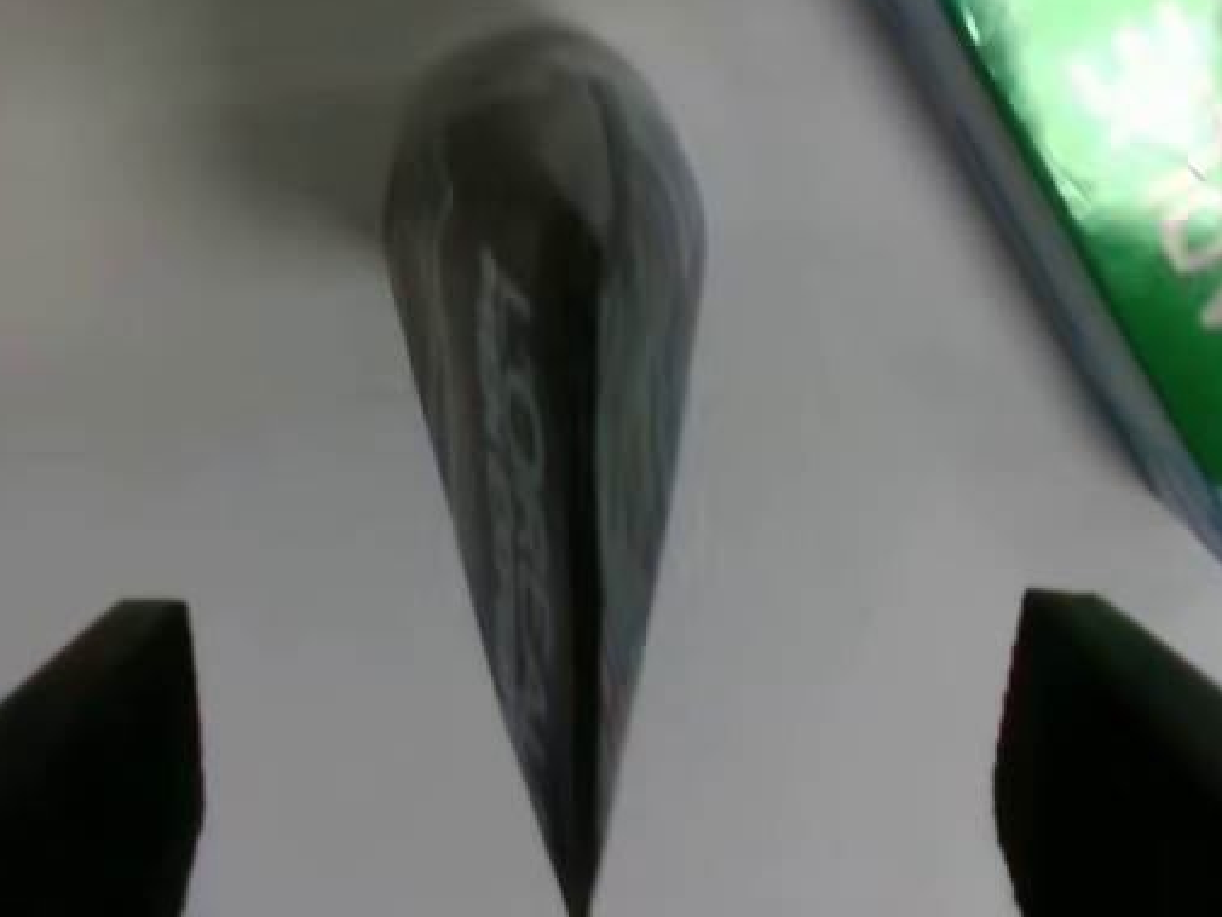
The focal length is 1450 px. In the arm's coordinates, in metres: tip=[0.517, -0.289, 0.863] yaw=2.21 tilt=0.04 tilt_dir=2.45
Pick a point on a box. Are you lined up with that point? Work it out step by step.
Box: at (1099, 95)
Where the gripper would land: (606, 608)
Gap right in the image ~ 0.074 m
Gap up in the image ~ 0.029 m
Image right, in the arm's axes = (cos(yaw), sin(yaw)) = (cos(2.21), sin(2.21)) = (-0.597, 0.803)
Image up, in the arm's axes = (-sin(yaw), cos(yaw)) = (-0.803, -0.597)
Move = gap right * image right + gap up * image up = 0.074 * (-0.597, 0.803) + 0.029 * (-0.803, -0.597) = (-0.067, 0.042) m
Target = tip + move = (0.517, -0.289) + (-0.067, 0.042) = (0.450, -0.247) m
Length of the move = sqrt((-0.067)**2 + 0.042**2) = 0.079 m
Lined up (within 0.02 m)? 0.079 >= 0.02, so no
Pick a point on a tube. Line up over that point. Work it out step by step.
Tube: at (557, 456)
Where the gripper would land: (606, 608)
Gap right in the image ~ -0.004 m
Gap up in the image ~ 0.016 m
Image right, in the arm's axes = (cos(yaw), sin(yaw)) = (cos(2.21), sin(2.21)) = (-0.597, 0.803)
Image up, in the arm's axes = (-sin(yaw), cos(yaw)) = (-0.803, -0.597)
Move = gap right * image right + gap up * image up = -0.004 * (-0.597, 0.803) + 0.016 * (-0.803, -0.597) = (-0.010, -0.013) m
Target = tip + move = (0.517, -0.289) + (-0.010, -0.013) = (0.507, -0.302) m
Length of the move = sqrt((-0.010)**2 + (-0.013)**2) = 0.016 m
Lined up before moving (within 0.02 m)? 0.016 < 0.02, so yes
